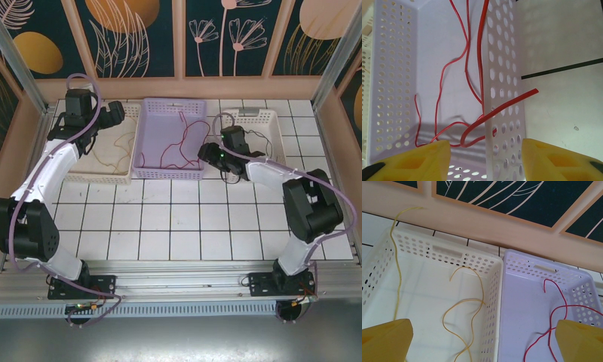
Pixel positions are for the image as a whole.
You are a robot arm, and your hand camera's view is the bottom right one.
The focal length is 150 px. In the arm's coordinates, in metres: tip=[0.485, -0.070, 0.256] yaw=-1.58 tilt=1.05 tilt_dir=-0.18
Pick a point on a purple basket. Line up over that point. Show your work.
Purple basket: pixel (538, 262)
Going straight down, the gripper lands at: (446, 353)
Offset right in the image ≈ 0.195 m
Offset up in the image ≈ 0.202 m
Image right, in the arm's axes = (cos(yaw), sin(yaw)) = (cos(-1.58), sin(-1.58)) = (-0.009, -1.000)
Image up, in the arm's axes = (-sin(yaw), cos(yaw)) = (1.000, -0.009)
Move = offset right × image right + offset up × image up = 0.195 × (-0.009, -1.000) + 0.202 × (1.000, -0.009) = (0.200, -0.197) m
Goal = tip + move = (0.485, -0.070) + (0.200, -0.197) = (0.685, -0.267) m
Length of the move = √(0.200² + (-0.197)²) = 0.281 m
Lined up before moving (within 0.02 m)? 0.281 ≥ 0.02, so no
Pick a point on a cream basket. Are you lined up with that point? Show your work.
Cream basket: pixel (437, 250)
Going straight down, the gripper lands at: (446, 353)
Offset right in the image ≈ -0.050 m
Offset up in the image ≈ 0.200 m
Image right, in the arm's axes = (cos(yaw), sin(yaw)) = (cos(-1.58), sin(-1.58)) = (-0.009, -1.000)
Image up, in the arm's axes = (-sin(yaw), cos(yaw)) = (1.000, -0.009)
Move = offset right × image right + offset up × image up = -0.050 × (-0.009, -1.000) + 0.200 × (1.000, -0.009) = (0.200, 0.048) m
Goal = tip + move = (0.485, -0.070) + (0.200, 0.048) = (0.685, -0.022) m
Length of the move = √(0.200² + 0.048²) = 0.206 m
Lined up (within 0.02 m)? 0.206 ≥ 0.02, so no
